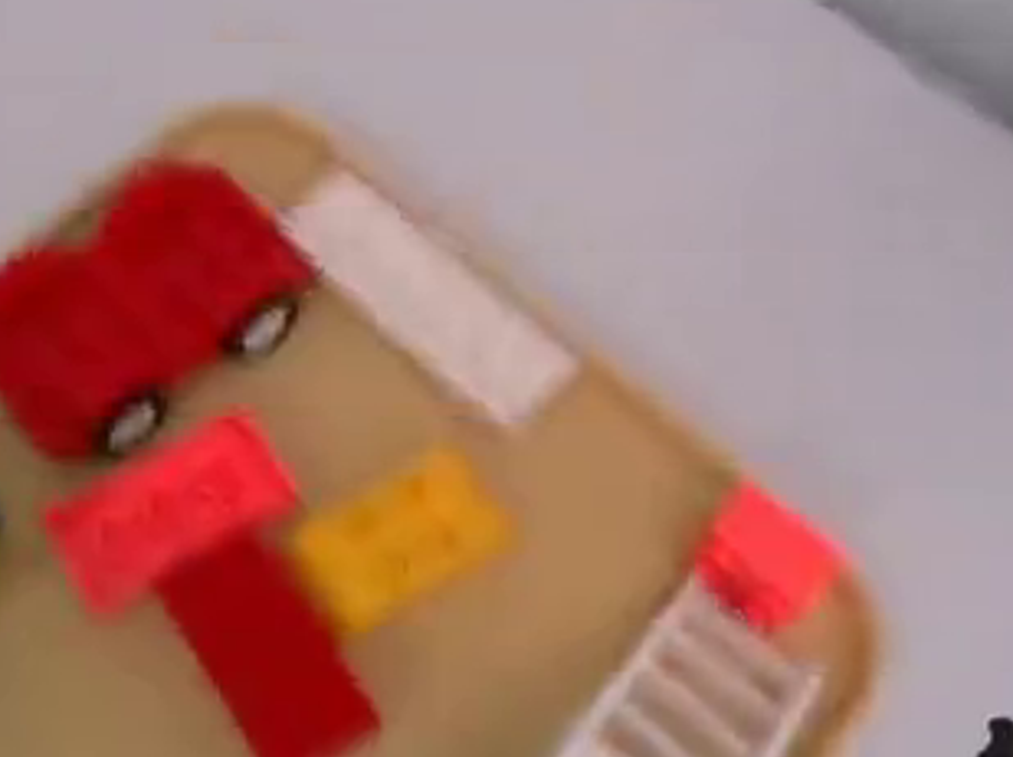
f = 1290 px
Prompt: Scanning the photo from the right edge inward, does the loose yellow brick at (404, 535) show up earlier than the red toy vehicle at (132, 303)?
Response: yes

Prompt: If pixels are streamed from the bottom row upward, does the red toy vehicle at (132, 303) arrive before the loose yellow brick at (404, 535)?
Response: no

Prompt: Which way does the loose yellow brick at (404, 535) slide in the picture if it's pulled away from the red toy vehicle at (132, 303), left or right?
Response: right

